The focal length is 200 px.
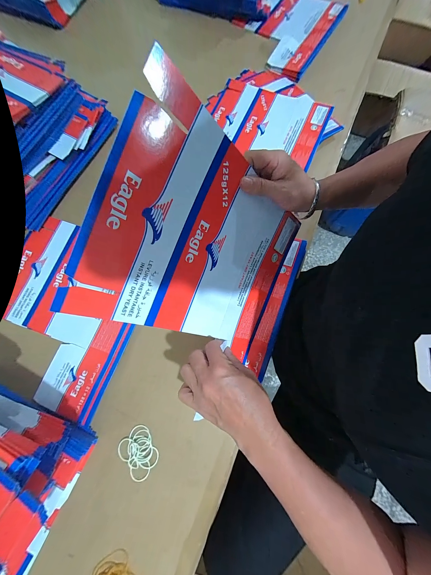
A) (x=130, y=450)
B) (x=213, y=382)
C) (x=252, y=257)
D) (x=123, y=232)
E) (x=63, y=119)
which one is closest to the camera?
(x=123, y=232)

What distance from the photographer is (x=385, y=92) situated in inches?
42.61

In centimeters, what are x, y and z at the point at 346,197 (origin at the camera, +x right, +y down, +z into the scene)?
(19.7, -13.5, 30.0)

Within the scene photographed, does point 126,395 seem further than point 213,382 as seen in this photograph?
Yes

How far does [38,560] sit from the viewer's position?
0.306 meters

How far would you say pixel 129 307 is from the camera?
0.218 metres

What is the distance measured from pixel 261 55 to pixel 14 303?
100.5 centimetres

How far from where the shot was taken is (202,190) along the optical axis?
231 mm

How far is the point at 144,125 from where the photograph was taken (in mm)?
177

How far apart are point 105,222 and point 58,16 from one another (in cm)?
96.3

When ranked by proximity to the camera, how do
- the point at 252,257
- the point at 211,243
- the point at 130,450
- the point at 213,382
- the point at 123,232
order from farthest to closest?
1. the point at 130,450
2. the point at 252,257
3. the point at 211,243
4. the point at 213,382
5. the point at 123,232

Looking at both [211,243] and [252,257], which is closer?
[211,243]

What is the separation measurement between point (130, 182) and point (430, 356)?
272 mm

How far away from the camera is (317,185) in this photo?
0.931 ft

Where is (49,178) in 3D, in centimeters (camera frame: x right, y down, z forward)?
(-37.2, -24.5, 44.6)

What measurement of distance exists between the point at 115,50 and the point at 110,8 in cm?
12.0

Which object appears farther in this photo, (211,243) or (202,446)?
(202,446)

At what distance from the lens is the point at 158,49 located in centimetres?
15.4

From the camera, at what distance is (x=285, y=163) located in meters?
0.254

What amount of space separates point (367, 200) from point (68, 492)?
677 mm

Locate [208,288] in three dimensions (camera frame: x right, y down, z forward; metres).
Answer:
(-0.010, 0.002, 0.277)

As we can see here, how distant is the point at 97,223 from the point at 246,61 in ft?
2.742

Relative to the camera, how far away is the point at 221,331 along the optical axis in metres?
0.308
